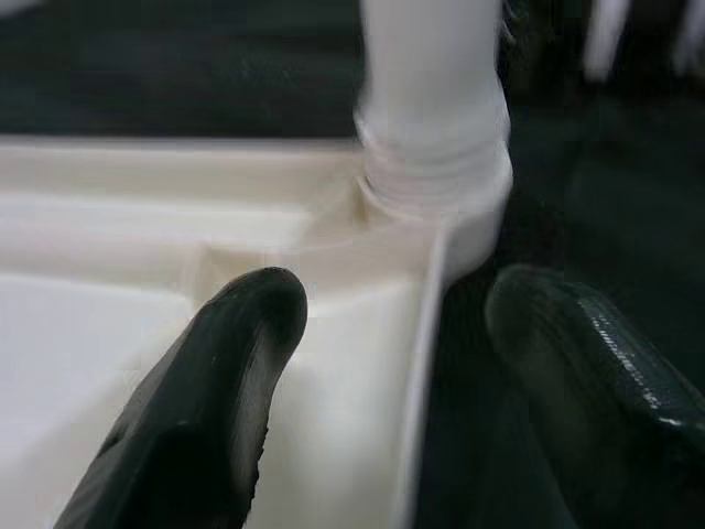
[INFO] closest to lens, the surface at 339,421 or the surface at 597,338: the surface at 597,338
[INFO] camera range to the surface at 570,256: 16.1 centimeters
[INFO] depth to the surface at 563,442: 7.1 centimeters
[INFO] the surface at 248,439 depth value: 6.8 centimeters
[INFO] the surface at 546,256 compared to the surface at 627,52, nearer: the surface at 546,256
